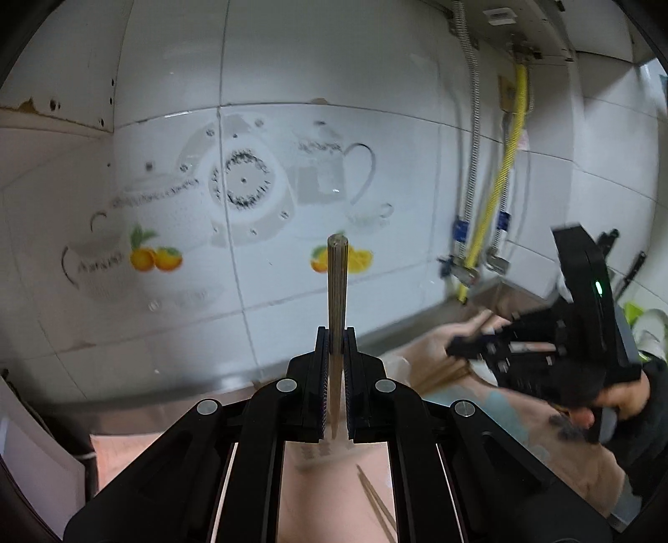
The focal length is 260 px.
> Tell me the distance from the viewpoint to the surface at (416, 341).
roughly 48.0 cm
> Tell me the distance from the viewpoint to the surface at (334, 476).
roughly 29.4 cm
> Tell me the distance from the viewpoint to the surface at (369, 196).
roughly 33.9 cm
